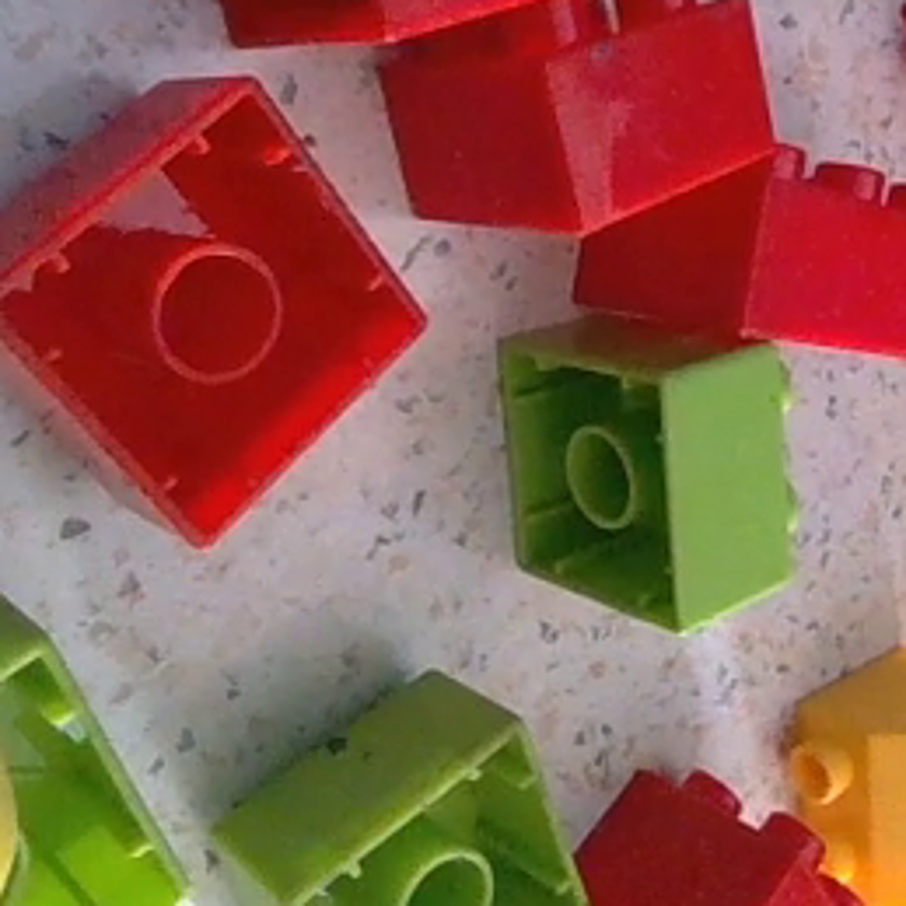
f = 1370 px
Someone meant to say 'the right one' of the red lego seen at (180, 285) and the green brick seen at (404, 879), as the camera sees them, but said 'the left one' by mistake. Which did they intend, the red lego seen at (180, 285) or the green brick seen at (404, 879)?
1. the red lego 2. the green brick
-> 2. the green brick
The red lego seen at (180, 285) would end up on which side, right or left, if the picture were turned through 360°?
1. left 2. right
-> 1. left
